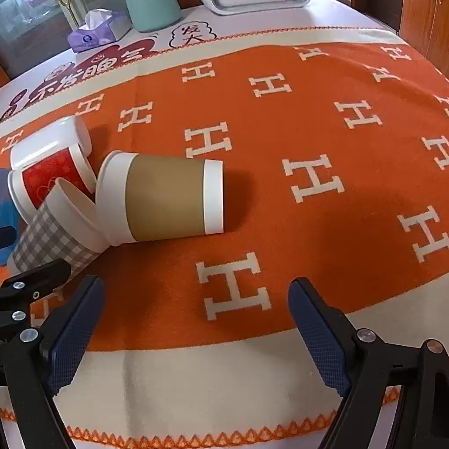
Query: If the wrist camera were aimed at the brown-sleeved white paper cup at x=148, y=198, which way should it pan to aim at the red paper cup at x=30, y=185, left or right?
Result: left
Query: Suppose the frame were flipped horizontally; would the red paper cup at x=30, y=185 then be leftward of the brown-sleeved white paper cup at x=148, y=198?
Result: no
